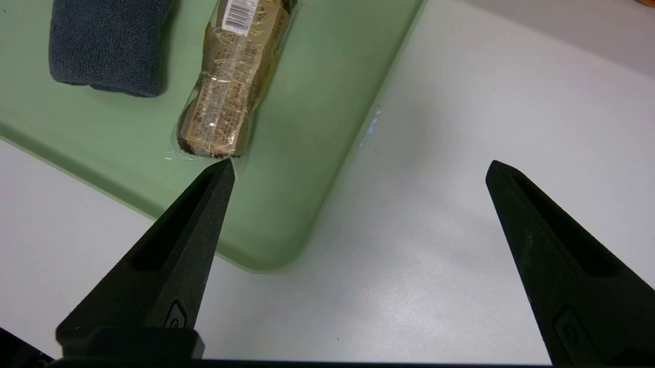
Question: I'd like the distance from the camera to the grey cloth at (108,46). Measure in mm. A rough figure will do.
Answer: Approximately 199 mm.

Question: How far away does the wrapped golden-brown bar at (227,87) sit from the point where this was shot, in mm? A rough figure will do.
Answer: The wrapped golden-brown bar at (227,87) sits about 205 mm away.

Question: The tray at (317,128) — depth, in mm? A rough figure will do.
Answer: It's about 231 mm away.

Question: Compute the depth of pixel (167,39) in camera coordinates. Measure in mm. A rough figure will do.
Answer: Approximately 241 mm.

